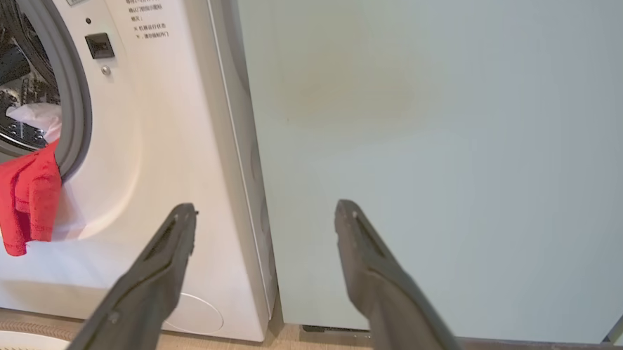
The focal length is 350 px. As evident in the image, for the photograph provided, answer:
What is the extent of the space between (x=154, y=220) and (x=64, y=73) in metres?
0.187

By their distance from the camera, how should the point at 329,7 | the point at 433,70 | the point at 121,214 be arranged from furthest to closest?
the point at 121,214 > the point at 433,70 > the point at 329,7

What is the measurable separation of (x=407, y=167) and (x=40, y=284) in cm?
59.1

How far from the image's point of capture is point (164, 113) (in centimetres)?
29.9

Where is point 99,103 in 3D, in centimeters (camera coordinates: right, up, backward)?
(-21.7, 7.3, -31.9)

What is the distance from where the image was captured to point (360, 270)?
0.083 meters

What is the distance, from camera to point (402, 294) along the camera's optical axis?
0.077 m

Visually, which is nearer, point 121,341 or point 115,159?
point 121,341

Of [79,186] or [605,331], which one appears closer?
[79,186]

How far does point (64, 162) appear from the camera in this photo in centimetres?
36.9

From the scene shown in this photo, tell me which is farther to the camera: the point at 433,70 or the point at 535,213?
the point at 535,213

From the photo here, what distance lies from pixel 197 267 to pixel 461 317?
338 millimetres

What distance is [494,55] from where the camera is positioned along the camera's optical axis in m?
0.269

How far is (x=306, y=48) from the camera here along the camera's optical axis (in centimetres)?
26.8

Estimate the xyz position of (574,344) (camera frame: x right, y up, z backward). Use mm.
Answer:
(335, -217, -483)

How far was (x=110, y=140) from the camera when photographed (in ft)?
1.130

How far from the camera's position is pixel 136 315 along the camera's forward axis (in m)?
0.065

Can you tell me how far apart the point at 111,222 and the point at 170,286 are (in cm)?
38.8

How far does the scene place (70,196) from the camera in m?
0.401

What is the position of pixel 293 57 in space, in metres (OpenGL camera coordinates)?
(-0.014, 0.096, -0.272)

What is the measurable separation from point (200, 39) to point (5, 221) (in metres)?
0.364

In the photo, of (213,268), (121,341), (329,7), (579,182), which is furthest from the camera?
(213,268)

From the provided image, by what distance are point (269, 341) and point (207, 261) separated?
0.722 ft
